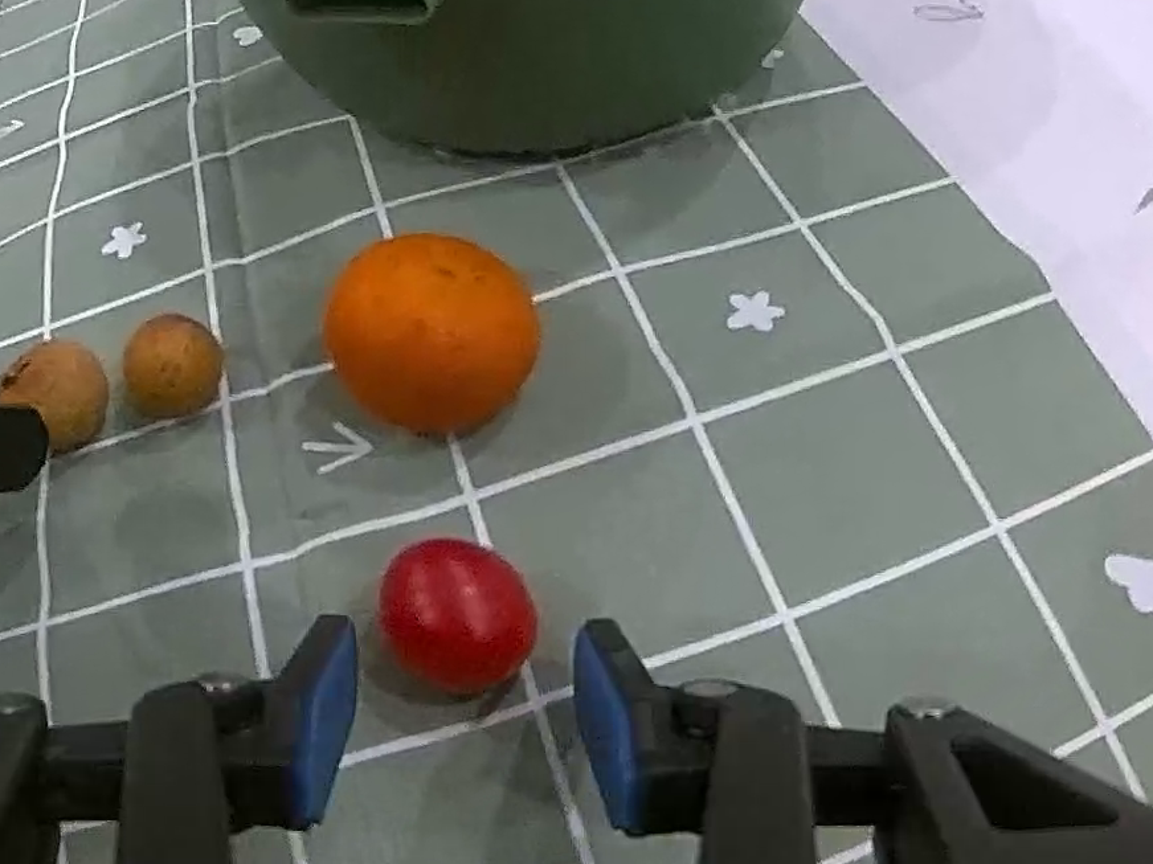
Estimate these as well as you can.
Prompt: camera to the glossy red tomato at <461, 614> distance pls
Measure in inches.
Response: 6.6 inches.

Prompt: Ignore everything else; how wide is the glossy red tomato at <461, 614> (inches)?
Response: 1.2 inches.

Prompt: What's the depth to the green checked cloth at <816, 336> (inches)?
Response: 8.4 inches.

